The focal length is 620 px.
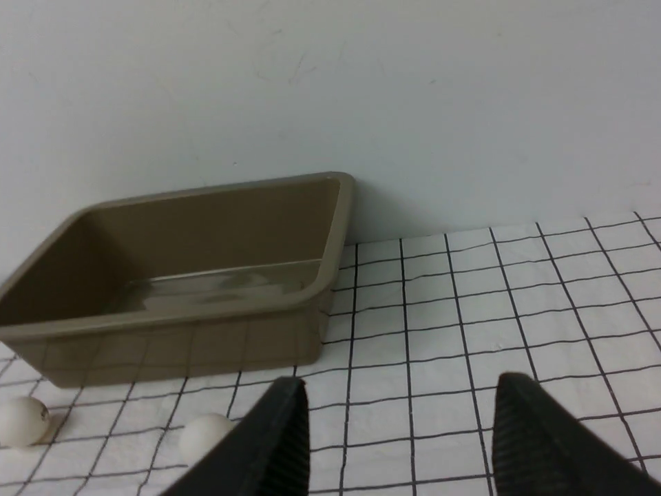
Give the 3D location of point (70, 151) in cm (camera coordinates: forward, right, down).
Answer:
(69.5, -27.6, -10.2)

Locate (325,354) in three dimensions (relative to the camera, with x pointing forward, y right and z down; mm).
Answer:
(545, -4, 93)

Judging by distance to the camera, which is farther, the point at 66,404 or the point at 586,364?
the point at 66,404

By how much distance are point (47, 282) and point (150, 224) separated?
0.12m

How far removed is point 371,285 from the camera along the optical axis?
62.2 centimetres

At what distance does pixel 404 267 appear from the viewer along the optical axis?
0.64m

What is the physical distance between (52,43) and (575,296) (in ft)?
1.80

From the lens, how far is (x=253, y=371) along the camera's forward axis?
545 millimetres

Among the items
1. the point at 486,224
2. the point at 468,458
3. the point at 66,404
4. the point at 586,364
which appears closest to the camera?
the point at 468,458

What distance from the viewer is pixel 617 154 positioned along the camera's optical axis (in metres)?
0.61

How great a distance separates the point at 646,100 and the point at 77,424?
0.58 meters

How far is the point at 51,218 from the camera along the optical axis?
74.4cm

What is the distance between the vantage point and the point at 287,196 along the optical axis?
0.67 metres

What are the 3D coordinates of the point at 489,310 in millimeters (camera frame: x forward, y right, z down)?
(550, 142, 56)

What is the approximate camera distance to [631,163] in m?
0.61

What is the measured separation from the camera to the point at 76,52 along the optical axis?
634 millimetres

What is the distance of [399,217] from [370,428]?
282 mm

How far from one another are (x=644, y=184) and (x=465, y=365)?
0.975 ft

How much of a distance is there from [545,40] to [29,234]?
23.79 inches

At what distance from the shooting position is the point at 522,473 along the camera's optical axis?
97mm

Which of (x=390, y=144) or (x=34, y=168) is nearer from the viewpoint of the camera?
(x=390, y=144)

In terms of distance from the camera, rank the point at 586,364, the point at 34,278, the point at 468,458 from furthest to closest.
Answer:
the point at 34,278 → the point at 586,364 → the point at 468,458

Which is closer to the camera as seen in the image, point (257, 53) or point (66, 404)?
point (66, 404)
